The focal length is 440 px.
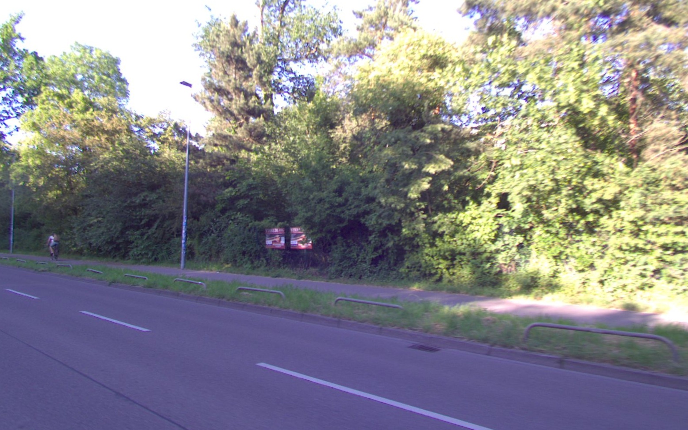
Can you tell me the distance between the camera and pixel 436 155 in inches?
495

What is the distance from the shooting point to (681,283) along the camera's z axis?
1010cm

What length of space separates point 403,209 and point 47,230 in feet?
100

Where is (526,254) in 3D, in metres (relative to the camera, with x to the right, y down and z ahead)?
(5.23, 1.12, 12.89)

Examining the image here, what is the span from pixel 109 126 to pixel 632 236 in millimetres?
31099

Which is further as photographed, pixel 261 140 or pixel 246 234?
pixel 261 140

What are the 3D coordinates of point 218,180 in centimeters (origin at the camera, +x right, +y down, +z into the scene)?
(-609, -161, 2106)

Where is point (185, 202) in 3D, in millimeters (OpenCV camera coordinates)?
(-7539, -600, 20576)

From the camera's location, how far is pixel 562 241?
38.0ft

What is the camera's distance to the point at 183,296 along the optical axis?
40.3 feet

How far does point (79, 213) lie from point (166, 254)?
12.2 m

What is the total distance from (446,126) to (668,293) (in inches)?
253

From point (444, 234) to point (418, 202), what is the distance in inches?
75.4

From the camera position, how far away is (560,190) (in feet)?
37.2

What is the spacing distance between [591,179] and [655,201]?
4.56 feet

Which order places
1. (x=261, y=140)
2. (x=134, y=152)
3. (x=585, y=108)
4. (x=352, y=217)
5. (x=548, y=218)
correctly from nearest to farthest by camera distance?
(x=585, y=108) < (x=548, y=218) < (x=352, y=217) < (x=261, y=140) < (x=134, y=152)

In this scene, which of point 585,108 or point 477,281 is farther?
point 477,281

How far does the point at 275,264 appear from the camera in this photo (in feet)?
60.5

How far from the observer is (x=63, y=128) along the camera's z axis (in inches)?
1169

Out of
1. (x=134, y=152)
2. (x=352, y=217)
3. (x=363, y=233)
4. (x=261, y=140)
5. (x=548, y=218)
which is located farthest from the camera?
(x=134, y=152)

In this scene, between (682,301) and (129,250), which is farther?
(129,250)

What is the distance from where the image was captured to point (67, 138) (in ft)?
94.3

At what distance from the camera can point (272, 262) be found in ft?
70.5
